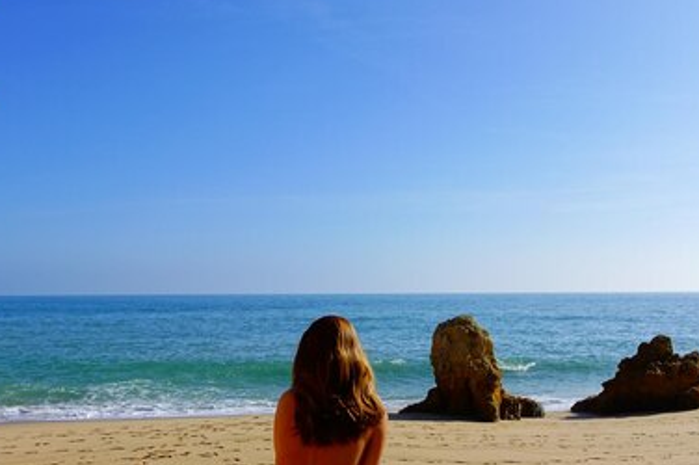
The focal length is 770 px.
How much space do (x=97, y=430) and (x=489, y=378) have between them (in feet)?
22.8

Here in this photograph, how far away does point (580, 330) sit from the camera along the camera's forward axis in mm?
45005

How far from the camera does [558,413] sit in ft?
51.2

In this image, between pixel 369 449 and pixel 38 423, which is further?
pixel 38 423

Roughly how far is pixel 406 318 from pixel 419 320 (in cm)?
219

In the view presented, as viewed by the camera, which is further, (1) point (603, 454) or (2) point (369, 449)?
(1) point (603, 454)

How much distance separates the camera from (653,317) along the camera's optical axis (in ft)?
214

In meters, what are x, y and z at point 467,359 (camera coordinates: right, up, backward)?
(2.24, -2.42, -14.41)

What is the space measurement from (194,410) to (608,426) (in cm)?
871

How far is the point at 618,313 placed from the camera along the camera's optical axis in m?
70.4

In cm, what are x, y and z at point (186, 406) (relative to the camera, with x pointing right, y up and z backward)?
(-367, -393, -1710)

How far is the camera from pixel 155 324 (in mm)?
52485

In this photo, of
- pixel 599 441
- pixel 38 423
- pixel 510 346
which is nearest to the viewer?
pixel 599 441

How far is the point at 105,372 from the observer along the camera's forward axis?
76.3ft

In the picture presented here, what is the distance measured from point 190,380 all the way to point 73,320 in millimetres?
38370

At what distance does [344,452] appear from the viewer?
3.68 m

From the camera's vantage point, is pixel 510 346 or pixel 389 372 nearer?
pixel 389 372

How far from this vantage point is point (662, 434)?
1154 centimetres

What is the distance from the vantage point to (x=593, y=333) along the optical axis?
1665 inches

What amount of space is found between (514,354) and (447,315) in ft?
143

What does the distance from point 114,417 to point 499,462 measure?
359 inches

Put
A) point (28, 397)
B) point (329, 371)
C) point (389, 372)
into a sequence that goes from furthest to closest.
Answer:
point (389, 372), point (28, 397), point (329, 371)

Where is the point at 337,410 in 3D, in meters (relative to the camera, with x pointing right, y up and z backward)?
(-0.06, -0.87, -3.69)
